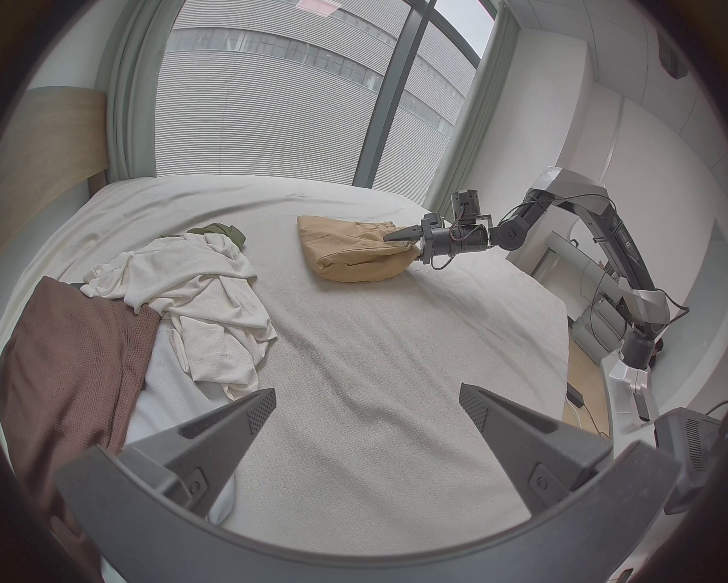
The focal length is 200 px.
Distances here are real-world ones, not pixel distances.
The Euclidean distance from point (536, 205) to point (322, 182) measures 1101 millimeters.
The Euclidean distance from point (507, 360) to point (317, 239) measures 427 millimeters.
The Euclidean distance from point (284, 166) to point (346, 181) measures 486 millimeters.
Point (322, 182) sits 1078 millimeters from the camera.
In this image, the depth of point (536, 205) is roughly 284 millimeters.
